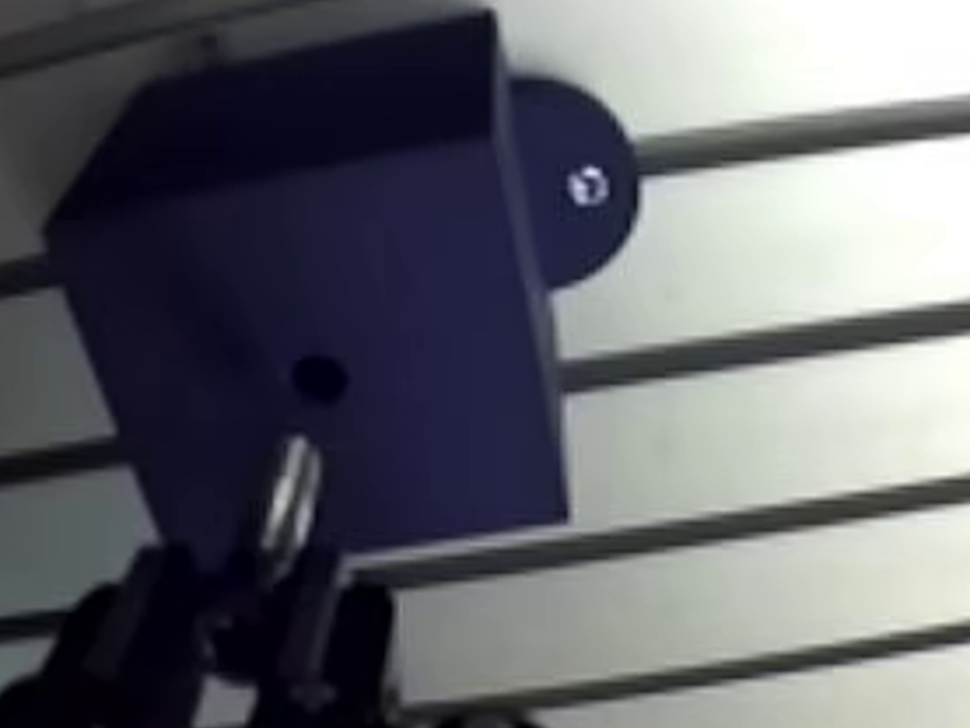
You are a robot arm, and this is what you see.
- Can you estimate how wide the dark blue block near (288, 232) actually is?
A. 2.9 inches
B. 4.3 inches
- A.
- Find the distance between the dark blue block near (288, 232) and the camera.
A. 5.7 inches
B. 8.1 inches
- B.
